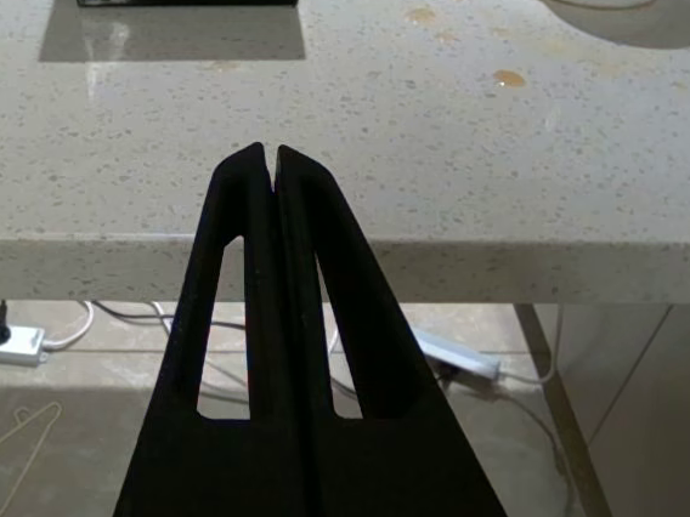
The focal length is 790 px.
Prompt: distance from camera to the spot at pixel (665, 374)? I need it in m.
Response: The spot at pixel (665, 374) sits about 1.017 metres away.

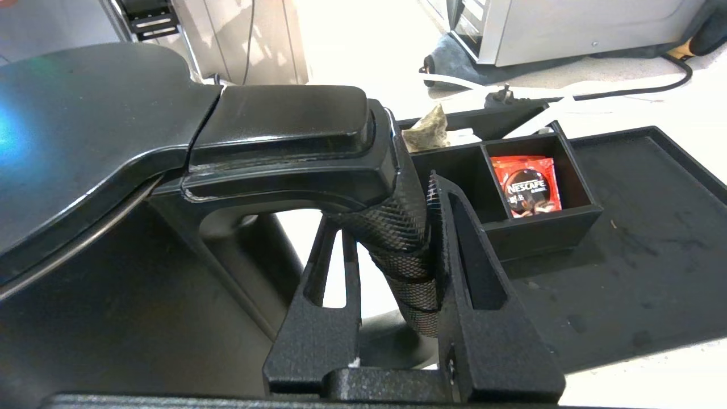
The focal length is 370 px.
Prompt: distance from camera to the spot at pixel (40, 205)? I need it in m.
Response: The spot at pixel (40, 205) sits about 0.076 metres away.

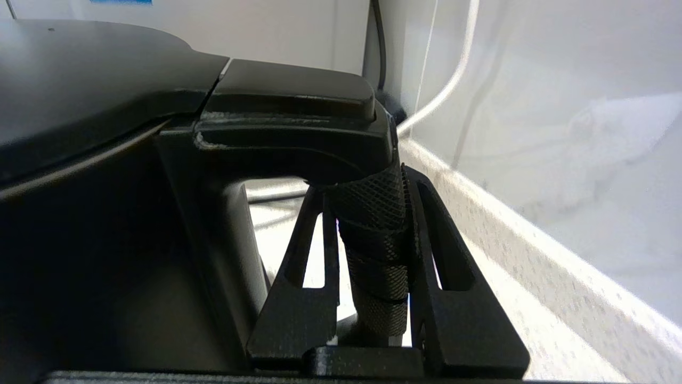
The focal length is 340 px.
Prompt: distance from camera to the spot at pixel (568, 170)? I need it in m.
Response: The spot at pixel (568, 170) sits about 0.260 metres away.

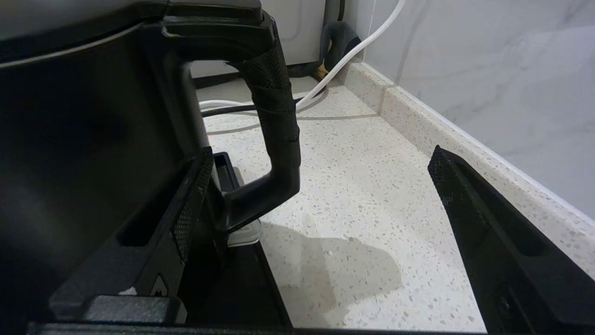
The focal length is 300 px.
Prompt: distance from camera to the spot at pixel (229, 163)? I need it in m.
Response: The spot at pixel (229, 163) sits about 0.309 metres away.

